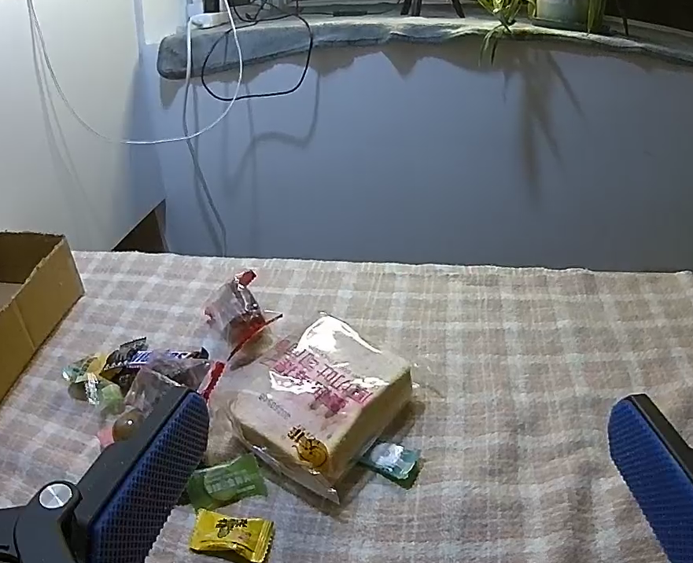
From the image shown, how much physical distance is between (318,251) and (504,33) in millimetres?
528

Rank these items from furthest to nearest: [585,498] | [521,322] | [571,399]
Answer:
[521,322]
[571,399]
[585,498]

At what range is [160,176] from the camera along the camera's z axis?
92.0cm

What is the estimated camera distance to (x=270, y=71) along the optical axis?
30.12 inches

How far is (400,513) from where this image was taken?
249mm

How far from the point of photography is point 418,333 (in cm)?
38.0

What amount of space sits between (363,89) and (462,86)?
164mm

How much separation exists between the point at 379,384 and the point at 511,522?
117mm

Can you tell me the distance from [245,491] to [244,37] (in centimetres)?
71.9

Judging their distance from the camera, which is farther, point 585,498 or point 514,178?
point 514,178

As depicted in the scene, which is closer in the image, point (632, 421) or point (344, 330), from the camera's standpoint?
point (632, 421)

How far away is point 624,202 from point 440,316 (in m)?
0.581

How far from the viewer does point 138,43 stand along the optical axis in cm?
76.3

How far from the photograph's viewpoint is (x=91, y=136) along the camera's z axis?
0.694m

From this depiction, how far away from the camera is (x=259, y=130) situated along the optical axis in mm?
830

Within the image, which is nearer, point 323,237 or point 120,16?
point 120,16

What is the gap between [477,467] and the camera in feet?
0.885

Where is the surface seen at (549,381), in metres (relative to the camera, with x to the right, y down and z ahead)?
(0.144, 0.074, 0.322)

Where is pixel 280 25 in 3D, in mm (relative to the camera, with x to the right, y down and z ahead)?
(-120, -420, 719)

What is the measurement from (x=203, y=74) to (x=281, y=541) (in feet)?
2.539

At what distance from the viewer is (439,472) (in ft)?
0.886

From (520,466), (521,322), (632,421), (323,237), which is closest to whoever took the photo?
(632,421)

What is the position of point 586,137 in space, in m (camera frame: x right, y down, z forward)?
(0.400, -0.243, 0.717)
